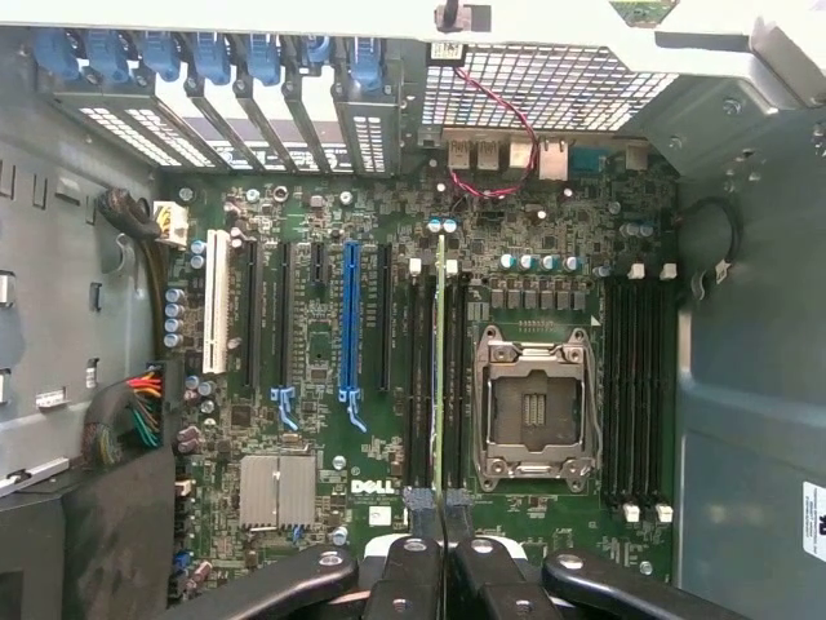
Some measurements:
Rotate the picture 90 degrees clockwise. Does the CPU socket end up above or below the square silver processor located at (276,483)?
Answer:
Below
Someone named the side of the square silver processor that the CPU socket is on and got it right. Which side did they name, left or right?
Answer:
Right
